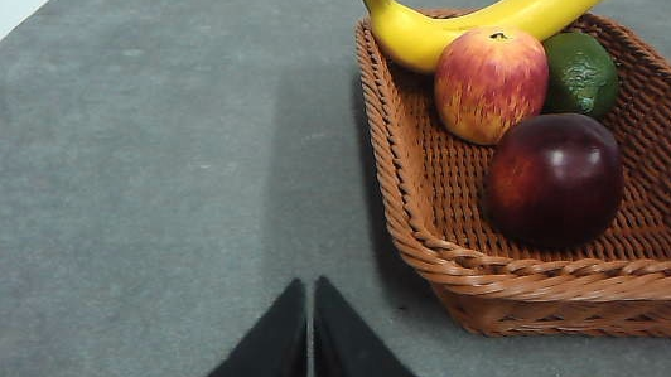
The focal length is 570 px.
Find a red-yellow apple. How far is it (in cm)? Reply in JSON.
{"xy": [490, 83], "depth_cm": 34.0}
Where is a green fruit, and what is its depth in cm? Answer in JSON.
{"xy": [579, 72], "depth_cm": 36.5}
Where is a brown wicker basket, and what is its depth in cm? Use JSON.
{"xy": [503, 284], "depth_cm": 20.5}
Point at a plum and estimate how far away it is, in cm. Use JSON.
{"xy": [554, 177], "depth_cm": 26.4}
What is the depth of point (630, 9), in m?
0.64
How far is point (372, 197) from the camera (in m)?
0.34
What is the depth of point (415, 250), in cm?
21.5
